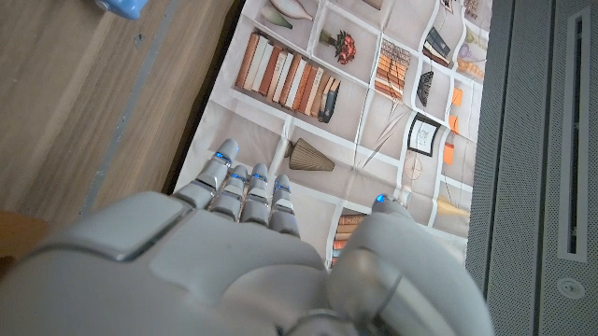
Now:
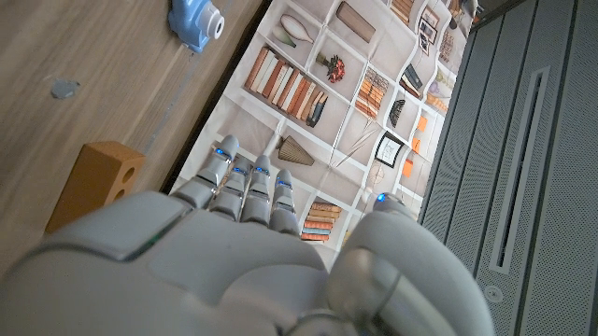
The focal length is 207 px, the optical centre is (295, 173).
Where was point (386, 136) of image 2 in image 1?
[417, 119]
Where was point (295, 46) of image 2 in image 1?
[292, 26]
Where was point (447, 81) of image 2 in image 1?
[478, 41]
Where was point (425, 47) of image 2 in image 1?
[448, 3]
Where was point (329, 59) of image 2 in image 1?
[335, 36]
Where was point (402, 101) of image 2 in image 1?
[430, 73]
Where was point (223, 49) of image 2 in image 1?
[199, 41]
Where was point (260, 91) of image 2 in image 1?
[255, 88]
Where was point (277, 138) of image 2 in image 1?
[284, 144]
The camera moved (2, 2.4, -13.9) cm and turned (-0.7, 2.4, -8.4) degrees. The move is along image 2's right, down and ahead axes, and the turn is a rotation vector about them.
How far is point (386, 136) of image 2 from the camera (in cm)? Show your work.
Match in image 1: (417, 119)
Lens distortion: small
Corrected for the turn = (417, 119) rotated by (0.7, -2.4, 8.4) degrees = (412, 135)
Shift in x = 412 − 386 = 26 px
Pixels from centre = 412 − 295 = 117 px
Depth = (focal length × move right − pixels from centre × move ahead) / shift = (207 × 2 − 117 × (-13.9)) / 26 = (414 − (-1626.3)) / 26 = 2040.3 / 26 = 78.5 cm
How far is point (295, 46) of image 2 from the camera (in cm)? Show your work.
Match in image 1: (292, 26)
Lens distortion: small, but non-square pixels can throw off triangulation
Depth ≈ 68.3 cm
